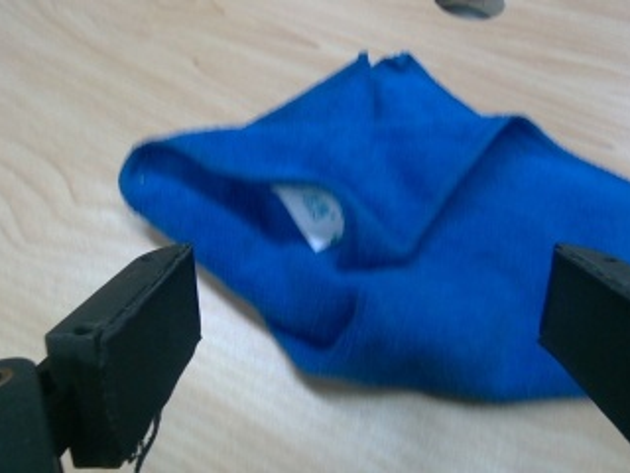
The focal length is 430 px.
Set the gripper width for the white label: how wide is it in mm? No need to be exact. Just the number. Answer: 19
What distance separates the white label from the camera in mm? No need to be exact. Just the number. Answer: 168
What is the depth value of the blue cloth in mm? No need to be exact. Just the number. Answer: 179
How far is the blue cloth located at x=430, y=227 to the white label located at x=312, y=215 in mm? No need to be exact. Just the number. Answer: 50
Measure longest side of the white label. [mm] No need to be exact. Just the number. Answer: 27
